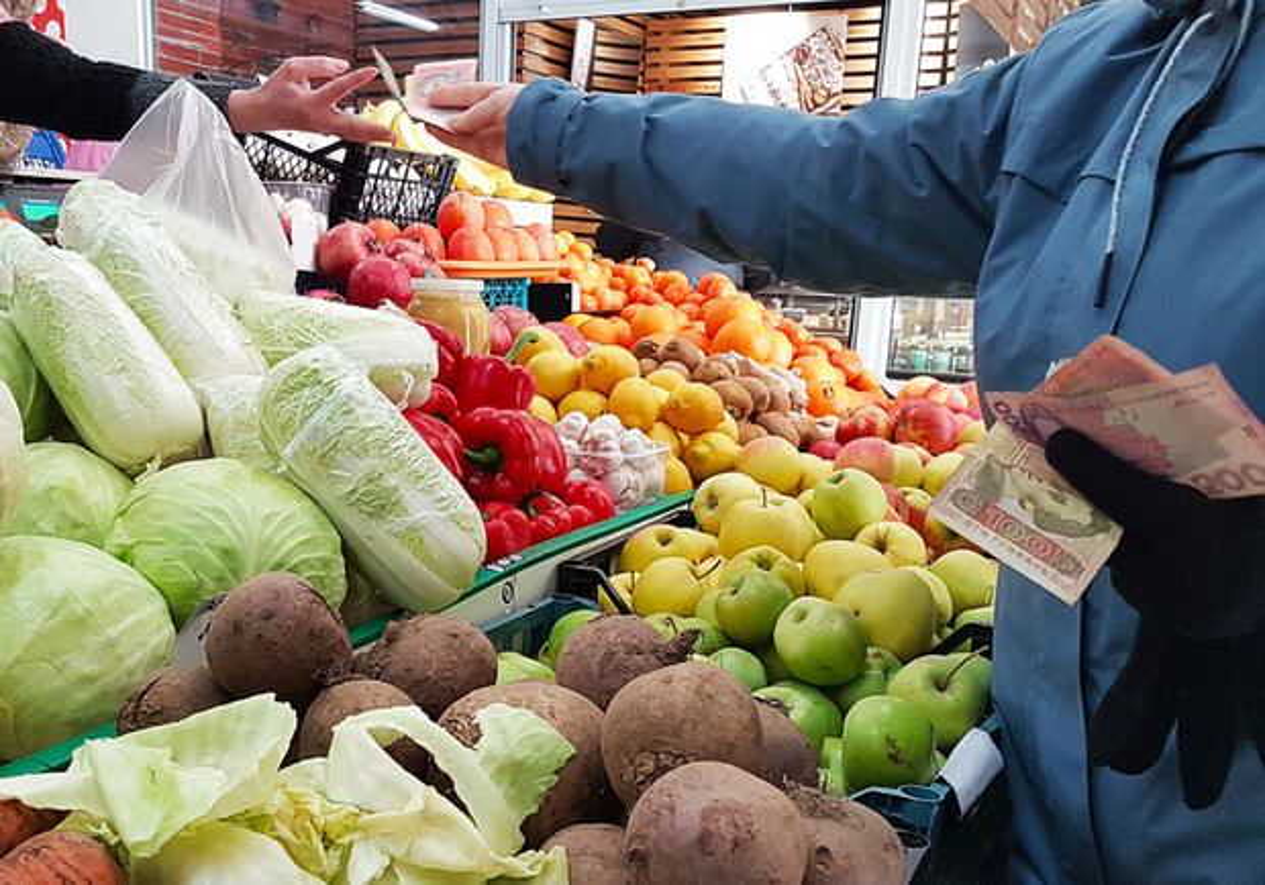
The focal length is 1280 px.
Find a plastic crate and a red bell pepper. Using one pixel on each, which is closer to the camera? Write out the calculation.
Plastic crate: pixel (360, 178), depth ≈ 216.5 cm
Red bell pepper: pixel (498, 453), depth ≈ 140.0 cm
Comparison: 140.0 < 216.5
Closer to the camera: red bell pepper
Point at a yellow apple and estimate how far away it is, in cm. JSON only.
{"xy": [892, 610], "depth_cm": 112.7}
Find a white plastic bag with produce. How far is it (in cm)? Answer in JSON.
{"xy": [205, 192], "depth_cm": 135.8}
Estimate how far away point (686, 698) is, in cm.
73.2
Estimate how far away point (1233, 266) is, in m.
0.791
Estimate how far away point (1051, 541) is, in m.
0.758
